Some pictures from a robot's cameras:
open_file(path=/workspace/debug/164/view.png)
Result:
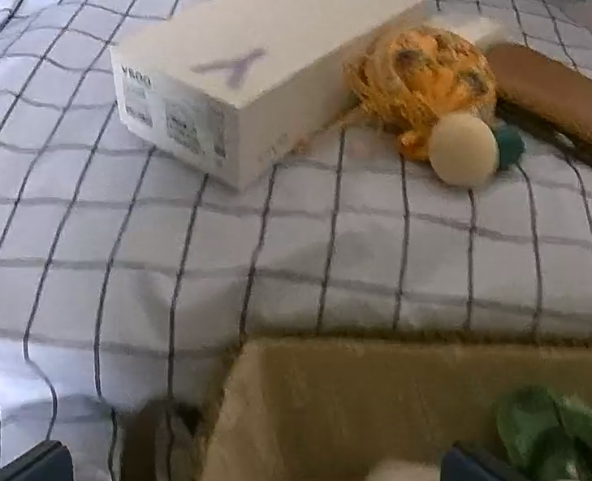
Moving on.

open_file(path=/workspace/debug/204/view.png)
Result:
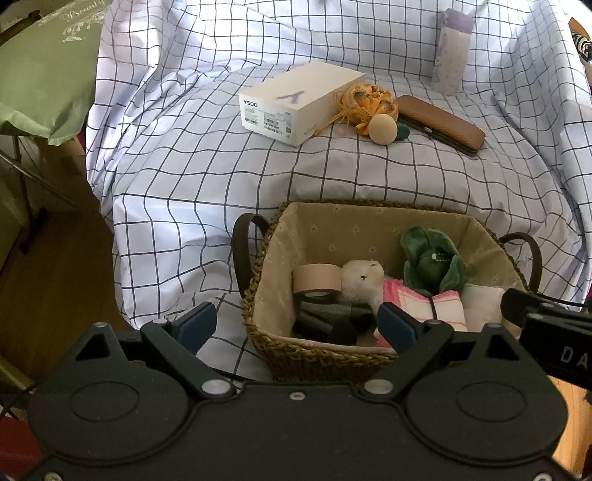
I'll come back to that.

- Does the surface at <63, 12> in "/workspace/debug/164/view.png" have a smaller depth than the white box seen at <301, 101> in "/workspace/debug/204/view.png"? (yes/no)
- No.
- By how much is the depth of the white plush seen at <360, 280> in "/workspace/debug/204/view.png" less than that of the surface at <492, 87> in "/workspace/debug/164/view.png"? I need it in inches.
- 2.9 inches.
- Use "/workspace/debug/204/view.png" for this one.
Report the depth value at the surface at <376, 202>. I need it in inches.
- Approximately 11.1 inches.
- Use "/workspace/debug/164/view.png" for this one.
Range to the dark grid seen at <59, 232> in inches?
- Approximately 11.3 inches.
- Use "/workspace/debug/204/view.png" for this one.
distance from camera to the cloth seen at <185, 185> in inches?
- Approximately 11.5 inches.
